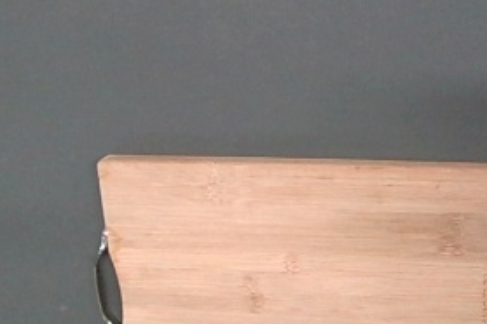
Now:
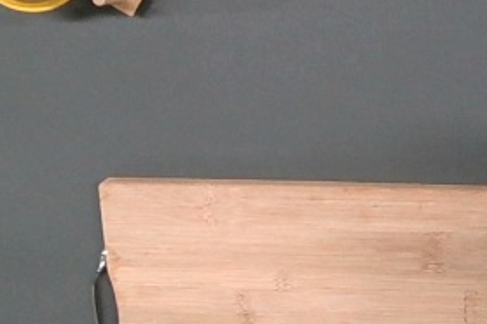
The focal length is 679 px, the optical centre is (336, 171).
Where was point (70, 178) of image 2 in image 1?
[68, 156]
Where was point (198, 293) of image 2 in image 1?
[203, 275]
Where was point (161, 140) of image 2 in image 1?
[162, 115]
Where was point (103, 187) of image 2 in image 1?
[102, 165]
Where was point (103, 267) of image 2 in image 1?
[104, 248]
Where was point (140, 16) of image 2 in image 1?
out of view
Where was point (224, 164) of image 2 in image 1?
[229, 141]
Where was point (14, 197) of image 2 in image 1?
[10, 175]
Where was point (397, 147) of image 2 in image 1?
[412, 122]
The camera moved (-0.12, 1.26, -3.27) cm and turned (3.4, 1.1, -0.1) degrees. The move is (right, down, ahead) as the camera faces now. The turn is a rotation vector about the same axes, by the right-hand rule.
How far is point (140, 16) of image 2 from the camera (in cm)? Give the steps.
In image 1: out of view, so can't triangulate
Depth ≈ 52.2 cm
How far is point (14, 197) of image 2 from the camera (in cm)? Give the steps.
In image 1: (10, 175)
Lens distortion: small
Without the rotation = (10, 175) rotated by (-3.4, -1.1, 0.1) degrees = (-7, 215)
Disparity in x = -7 − 14 = -21 px
Pixels from centre = -7 − 336 = -343 px
Depth = (focal length × move right − pixels from centre × move ahead) / disparity = (679 × (-0.12) − (-343) × (-3.27)) / (-21) = (-81.48 − 1121.61) / (-21) = -1203.09 / (-21) = 57.3 cm
